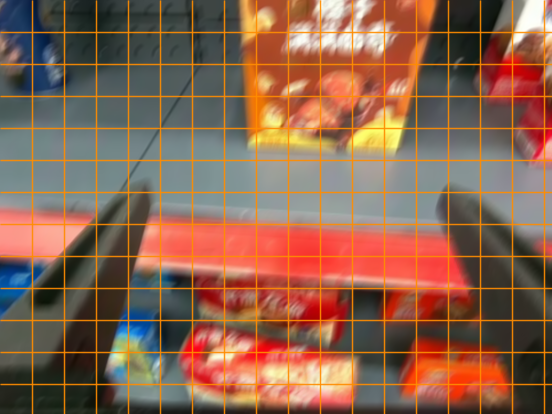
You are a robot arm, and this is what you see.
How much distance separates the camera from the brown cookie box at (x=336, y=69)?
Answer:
approximately 287 millimeters
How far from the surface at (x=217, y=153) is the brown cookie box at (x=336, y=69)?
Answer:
approximately 124 millimeters
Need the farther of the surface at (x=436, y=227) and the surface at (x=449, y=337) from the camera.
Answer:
the surface at (x=449, y=337)
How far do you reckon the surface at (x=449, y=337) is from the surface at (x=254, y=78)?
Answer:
approximately 563 millimeters
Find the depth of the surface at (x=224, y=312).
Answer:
approximately 640 millimeters
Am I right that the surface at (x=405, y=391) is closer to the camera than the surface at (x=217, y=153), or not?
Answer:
nope
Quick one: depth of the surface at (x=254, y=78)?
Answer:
approximately 295 millimeters
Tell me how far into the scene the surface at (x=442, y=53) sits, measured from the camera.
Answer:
approximately 469 millimeters
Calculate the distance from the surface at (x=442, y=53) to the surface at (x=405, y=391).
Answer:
approximately 480 millimeters
